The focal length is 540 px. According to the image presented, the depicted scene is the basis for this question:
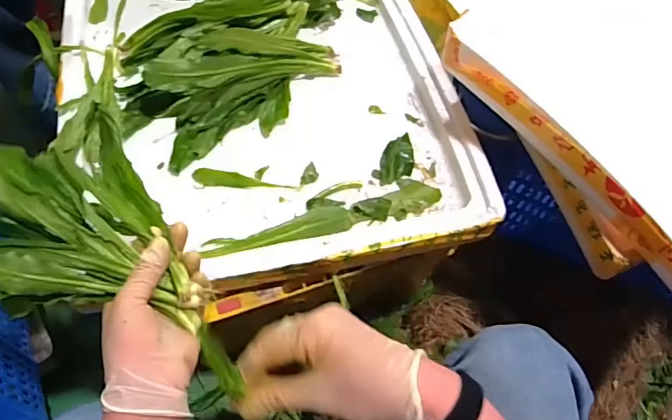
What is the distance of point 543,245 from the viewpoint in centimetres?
77.0

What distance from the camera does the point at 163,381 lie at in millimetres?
342

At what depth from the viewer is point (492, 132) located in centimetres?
62.1

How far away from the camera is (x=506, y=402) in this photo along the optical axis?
0.38 metres

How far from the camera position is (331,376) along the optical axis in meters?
0.33

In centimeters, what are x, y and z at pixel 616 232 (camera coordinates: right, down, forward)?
(28.3, 1.6, 48.2)

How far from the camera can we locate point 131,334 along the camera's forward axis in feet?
1.13

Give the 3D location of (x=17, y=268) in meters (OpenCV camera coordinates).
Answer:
(-0.239, 0.042, 0.353)

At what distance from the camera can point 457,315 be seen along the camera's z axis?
0.74 meters

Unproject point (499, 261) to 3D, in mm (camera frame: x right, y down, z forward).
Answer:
(243, 71, 764)

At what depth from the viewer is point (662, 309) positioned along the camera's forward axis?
809 millimetres

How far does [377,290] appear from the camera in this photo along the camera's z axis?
2.419ft
